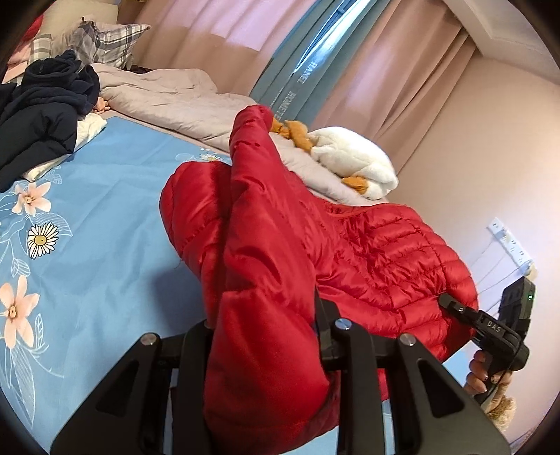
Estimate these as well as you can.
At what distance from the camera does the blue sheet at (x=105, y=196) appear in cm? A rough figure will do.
27 centimeters.
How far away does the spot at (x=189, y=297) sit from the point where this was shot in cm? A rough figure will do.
24 centimeters.
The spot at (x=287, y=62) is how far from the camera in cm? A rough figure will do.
102 centimeters.
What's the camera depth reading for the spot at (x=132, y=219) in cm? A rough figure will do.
27 centimeters.
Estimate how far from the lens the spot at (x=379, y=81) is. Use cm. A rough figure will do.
111 centimeters.
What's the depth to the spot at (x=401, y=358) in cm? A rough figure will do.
6 centimeters.
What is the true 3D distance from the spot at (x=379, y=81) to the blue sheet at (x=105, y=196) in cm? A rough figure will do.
162 centimeters.
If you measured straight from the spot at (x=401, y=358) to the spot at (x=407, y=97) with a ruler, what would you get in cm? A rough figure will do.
174 centimeters.
